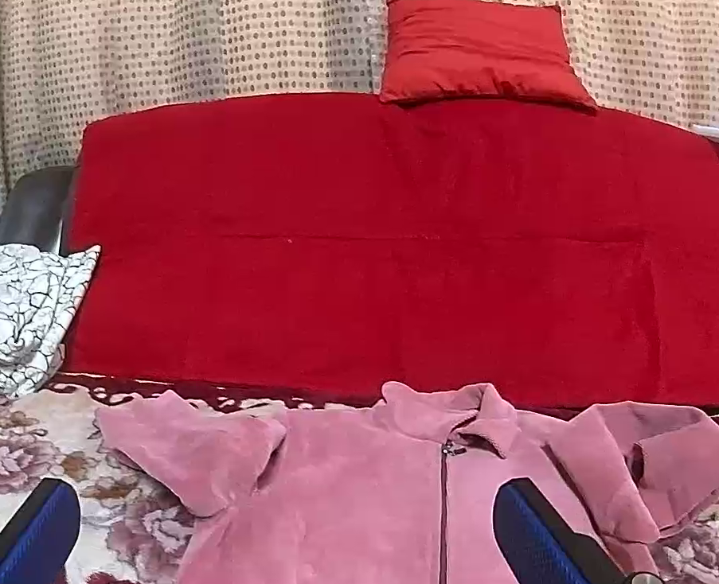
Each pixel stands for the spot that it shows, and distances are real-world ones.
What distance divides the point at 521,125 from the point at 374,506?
67.2 cm

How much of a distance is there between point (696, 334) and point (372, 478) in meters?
0.597

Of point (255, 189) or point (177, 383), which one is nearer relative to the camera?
point (177, 383)

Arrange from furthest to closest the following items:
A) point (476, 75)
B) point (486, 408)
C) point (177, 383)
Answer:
point (476, 75) > point (177, 383) > point (486, 408)

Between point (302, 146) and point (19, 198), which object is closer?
point (302, 146)

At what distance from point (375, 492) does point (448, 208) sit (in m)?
0.490

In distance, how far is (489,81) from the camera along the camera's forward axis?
80.6cm

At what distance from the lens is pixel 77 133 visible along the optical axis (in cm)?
106.5

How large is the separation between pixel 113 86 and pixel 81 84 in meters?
0.096

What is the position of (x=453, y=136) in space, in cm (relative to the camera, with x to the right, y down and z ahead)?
(16.7, -26.8, 80.7)

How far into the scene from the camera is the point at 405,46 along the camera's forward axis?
2.974ft

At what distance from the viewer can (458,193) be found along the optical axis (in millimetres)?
781

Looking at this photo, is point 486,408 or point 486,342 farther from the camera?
point 486,342

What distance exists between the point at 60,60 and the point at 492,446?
129.2 centimetres

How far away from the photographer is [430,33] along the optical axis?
906 mm

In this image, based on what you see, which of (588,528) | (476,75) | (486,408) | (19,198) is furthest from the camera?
(19,198)

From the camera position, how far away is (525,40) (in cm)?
88.9

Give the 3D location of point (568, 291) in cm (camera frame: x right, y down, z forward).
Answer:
(32.8, -0.7, 71.5)

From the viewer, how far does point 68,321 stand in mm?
730

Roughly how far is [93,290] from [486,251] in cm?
67.9

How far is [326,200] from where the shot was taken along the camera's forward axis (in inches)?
31.49

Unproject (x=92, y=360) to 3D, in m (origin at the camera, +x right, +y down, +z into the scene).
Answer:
(-0.452, 0.111, 0.739)

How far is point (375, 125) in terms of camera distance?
831 mm
